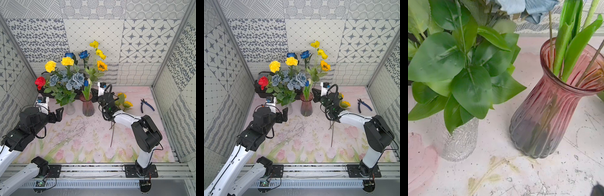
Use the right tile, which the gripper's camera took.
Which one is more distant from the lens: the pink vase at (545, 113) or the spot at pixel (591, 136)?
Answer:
spot at pixel (591, 136)
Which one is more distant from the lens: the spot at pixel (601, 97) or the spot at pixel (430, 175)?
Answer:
spot at pixel (601, 97)
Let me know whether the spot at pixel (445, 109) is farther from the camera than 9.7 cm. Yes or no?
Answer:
Yes.
